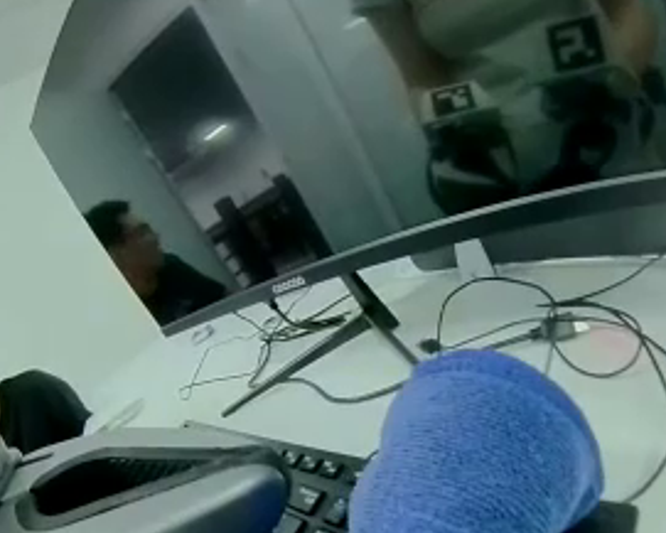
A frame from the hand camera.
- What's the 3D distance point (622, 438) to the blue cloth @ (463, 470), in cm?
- 14.2cm
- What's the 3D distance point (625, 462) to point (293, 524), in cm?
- 17.5cm
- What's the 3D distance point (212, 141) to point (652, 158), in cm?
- 31.2cm
